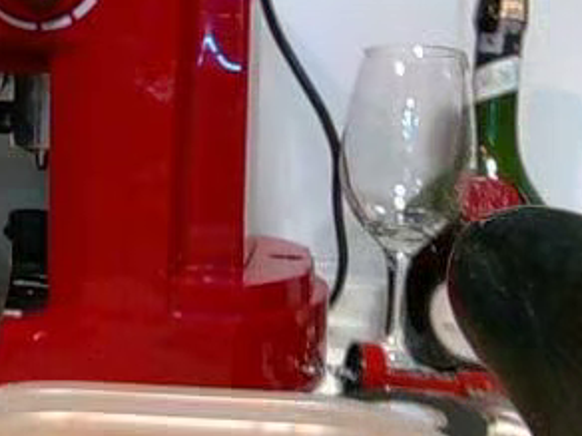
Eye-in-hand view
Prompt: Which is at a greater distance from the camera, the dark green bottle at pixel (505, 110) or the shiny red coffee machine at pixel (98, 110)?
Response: the dark green bottle

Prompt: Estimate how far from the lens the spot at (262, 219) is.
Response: approximately 59.5 cm

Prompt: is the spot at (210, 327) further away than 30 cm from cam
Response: yes

